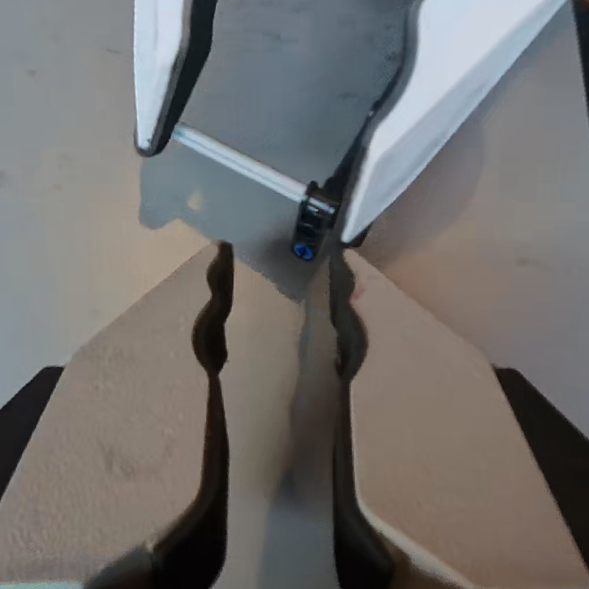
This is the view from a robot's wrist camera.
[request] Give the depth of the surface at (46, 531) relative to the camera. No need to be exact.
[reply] The camera is separated from the surface at (46, 531) by 7 centimeters.
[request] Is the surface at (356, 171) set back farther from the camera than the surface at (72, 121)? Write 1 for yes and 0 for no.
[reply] 0
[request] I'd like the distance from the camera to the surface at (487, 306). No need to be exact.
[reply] The range from the camera to the surface at (487, 306) is 18 centimeters.
